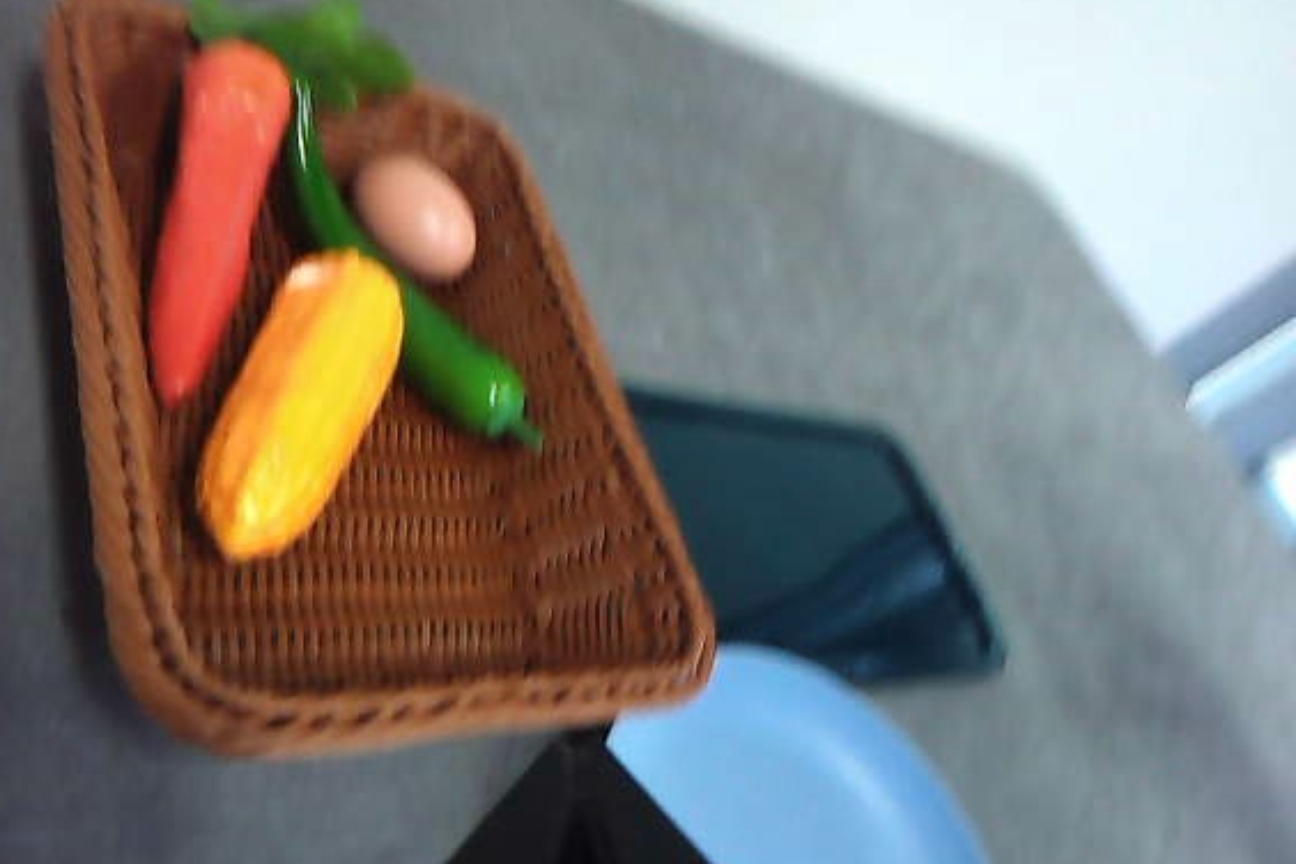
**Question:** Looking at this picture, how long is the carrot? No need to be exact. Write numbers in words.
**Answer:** five inches

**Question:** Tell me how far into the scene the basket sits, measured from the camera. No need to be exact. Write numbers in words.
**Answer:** fourteen inches

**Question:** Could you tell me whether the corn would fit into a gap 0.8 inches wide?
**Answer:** no

